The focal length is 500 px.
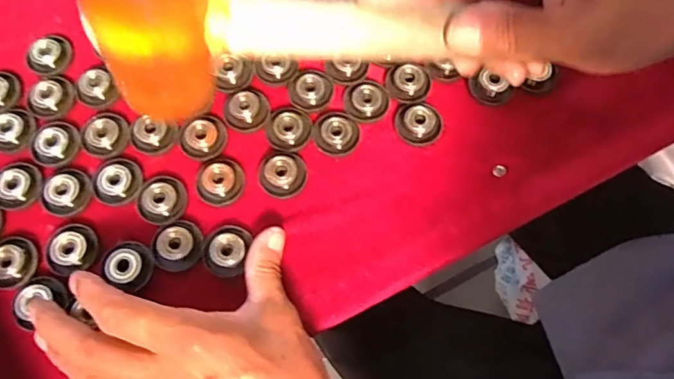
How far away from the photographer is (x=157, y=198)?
32.8 centimetres

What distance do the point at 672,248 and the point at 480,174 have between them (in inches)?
11.31

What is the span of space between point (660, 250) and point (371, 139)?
0.348 meters

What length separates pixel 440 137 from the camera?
0.351m

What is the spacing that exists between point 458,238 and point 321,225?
3.53 inches

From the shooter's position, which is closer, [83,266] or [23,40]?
[83,266]

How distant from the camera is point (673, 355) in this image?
1.217ft

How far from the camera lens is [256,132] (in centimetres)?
35.2

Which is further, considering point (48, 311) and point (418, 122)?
point (418, 122)

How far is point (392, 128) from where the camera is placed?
35.4 centimetres

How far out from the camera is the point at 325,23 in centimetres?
24.4

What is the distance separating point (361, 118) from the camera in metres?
0.355

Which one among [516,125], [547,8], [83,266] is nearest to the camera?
[547,8]

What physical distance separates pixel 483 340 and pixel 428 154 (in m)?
0.247

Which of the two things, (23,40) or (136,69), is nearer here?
(136,69)

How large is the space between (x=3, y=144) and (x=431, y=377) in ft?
1.340

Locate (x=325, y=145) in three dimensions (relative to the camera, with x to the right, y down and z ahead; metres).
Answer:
(-0.008, -0.031, 0.347)

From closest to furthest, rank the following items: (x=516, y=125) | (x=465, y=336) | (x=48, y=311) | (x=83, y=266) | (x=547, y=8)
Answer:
(x=547, y=8)
(x=48, y=311)
(x=83, y=266)
(x=516, y=125)
(x=465, y=336)

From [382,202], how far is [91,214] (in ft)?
0.638

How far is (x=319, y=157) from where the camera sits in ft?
1.131

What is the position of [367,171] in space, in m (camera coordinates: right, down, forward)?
(0.021, -0.012, 0.341)

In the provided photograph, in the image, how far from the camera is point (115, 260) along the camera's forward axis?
313mm

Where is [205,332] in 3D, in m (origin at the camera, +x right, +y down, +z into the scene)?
(-0.066, 0.072, 0.250)
